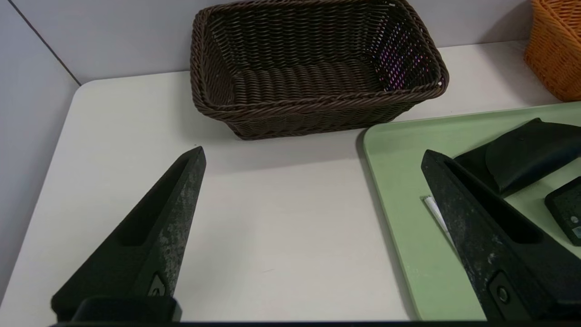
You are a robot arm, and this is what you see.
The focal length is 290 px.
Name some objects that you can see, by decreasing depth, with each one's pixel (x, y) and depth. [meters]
dark brown wicker basket: [262, 68]; 0.472 m
orange wicker basket: [553, 52]; 0.435 m
white marker: [429, 200]; 0.357 m
black electronic device: [563, 203]; 0.332 m
green tray: [440, 288]; 0.309 m

